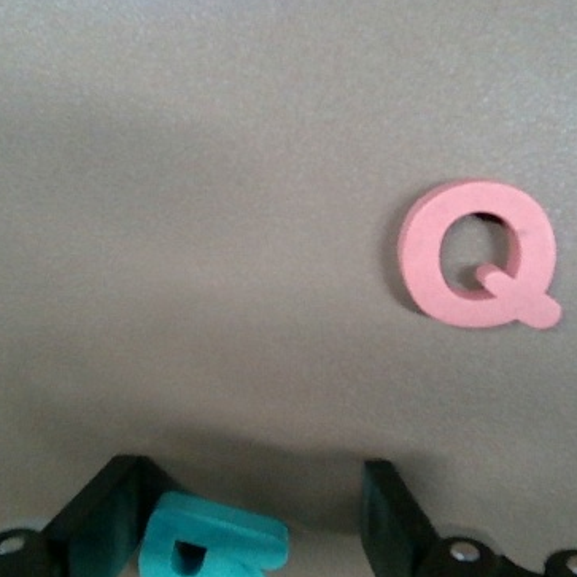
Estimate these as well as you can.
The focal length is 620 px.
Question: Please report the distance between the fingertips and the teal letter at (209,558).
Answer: 2.4 centimetres.

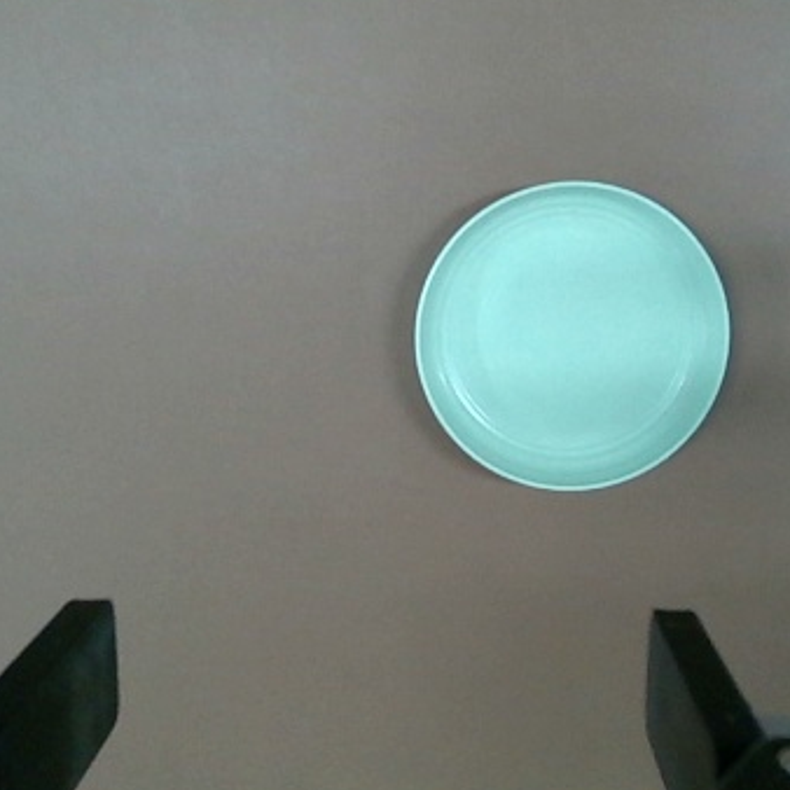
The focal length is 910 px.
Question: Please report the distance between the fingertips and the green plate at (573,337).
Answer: 44.4 centimetres.

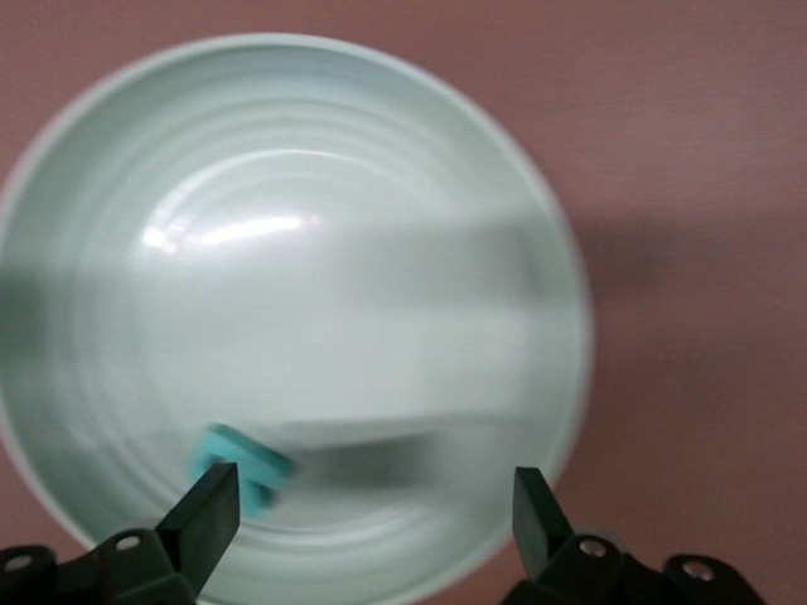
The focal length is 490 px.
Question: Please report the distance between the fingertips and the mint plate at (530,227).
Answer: 10.2 centimetres.

